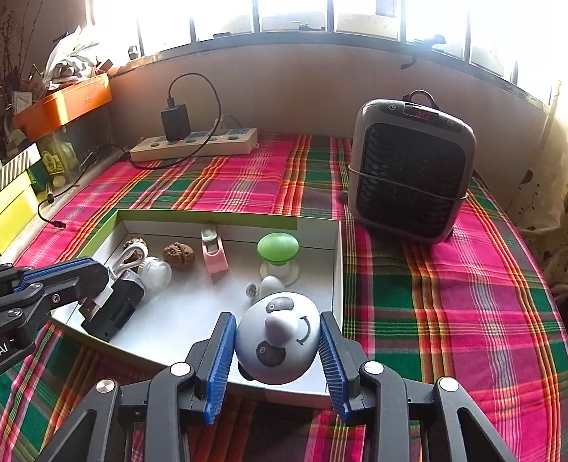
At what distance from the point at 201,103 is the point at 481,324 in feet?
1.958

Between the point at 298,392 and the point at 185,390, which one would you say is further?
the point at 298,392

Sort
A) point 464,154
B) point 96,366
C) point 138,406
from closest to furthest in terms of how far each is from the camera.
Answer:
point 138,406 < point 96,366 < point 464,154

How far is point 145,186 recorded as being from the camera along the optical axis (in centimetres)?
36.4

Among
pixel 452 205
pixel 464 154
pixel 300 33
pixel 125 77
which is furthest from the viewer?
pixel 125 77

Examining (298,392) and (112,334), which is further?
(112,334)

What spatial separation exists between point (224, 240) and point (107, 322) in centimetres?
13.8

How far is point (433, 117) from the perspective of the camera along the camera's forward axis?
18.0 centimetres

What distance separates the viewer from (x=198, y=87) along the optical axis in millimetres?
471

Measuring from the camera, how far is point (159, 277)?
0.198 metres

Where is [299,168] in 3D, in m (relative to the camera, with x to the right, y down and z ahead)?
(0.024, -0.096, 0.387)

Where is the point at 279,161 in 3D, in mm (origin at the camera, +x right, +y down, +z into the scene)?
(-6, -113, 407)

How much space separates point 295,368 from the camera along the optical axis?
0.095m

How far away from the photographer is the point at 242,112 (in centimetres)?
49.8

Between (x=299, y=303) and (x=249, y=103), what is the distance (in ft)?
1.578

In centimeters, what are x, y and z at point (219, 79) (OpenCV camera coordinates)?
(-12.8, -31.7, 45.6)

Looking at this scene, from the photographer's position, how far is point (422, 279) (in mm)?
209

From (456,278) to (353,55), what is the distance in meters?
0.416

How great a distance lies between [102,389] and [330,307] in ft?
0.546

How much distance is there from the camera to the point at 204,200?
31.9 cm

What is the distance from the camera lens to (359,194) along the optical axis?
9.64 inches

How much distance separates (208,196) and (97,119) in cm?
44.2

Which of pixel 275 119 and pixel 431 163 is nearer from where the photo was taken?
pixel 431 163
